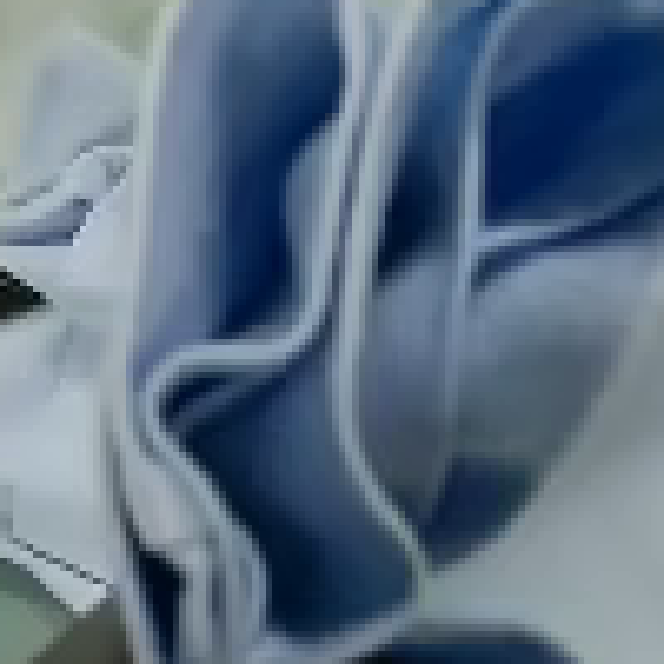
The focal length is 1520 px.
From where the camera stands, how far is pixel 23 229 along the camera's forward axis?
0.555 m

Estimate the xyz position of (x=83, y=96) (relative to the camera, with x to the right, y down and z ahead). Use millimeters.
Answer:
(-92, -88, 559)

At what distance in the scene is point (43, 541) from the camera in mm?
529

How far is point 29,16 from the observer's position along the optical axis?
584 millimetres

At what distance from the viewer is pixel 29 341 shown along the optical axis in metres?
0.541

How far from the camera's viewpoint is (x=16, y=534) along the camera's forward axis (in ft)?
1.758

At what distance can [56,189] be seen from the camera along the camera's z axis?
55.2 cm

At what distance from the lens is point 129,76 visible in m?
0.551

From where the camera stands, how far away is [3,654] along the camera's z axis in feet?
1.755

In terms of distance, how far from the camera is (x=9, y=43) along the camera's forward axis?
585 mm
